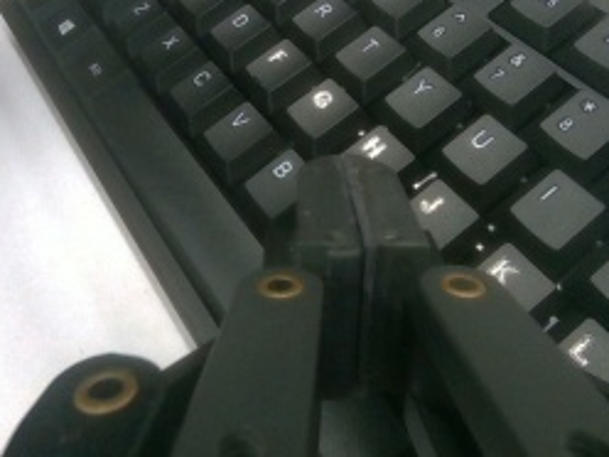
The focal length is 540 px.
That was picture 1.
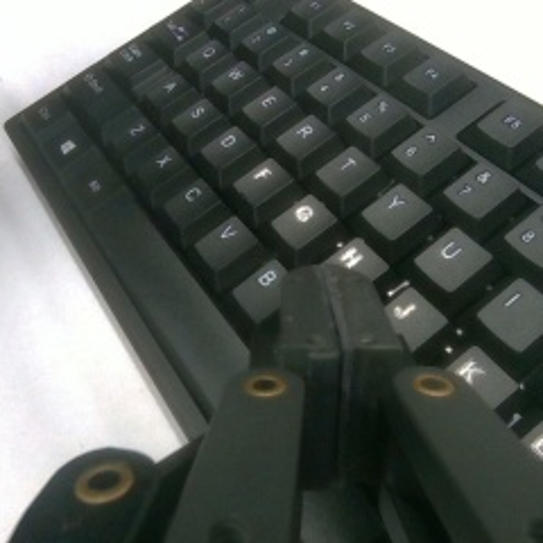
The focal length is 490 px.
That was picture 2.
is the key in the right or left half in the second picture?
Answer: Right.
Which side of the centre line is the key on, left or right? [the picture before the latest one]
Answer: Right.
